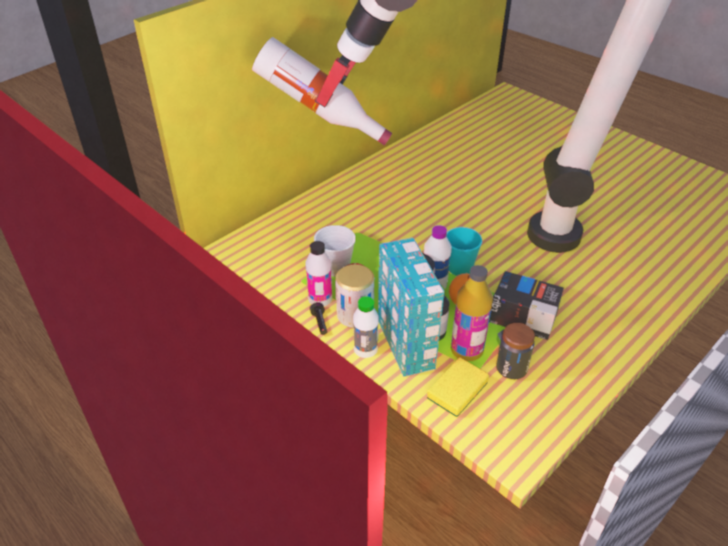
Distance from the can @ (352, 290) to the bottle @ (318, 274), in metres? About 0.09 m.
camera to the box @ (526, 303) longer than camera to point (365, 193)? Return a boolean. False
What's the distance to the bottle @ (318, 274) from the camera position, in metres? About 1.37 m.
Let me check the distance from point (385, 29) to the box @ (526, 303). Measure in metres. About 0.57 m.
